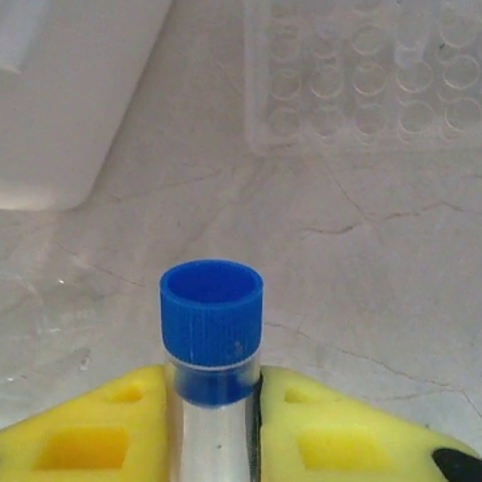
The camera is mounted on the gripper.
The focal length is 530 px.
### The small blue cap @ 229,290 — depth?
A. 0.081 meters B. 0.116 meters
A. 0.081 meters

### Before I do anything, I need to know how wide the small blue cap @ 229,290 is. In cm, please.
1.4 centimeters.

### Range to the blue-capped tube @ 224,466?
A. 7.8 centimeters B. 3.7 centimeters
A. 7.8 centimeters

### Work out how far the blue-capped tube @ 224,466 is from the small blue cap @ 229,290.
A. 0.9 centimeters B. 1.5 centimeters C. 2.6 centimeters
C. 2.6 centimeters

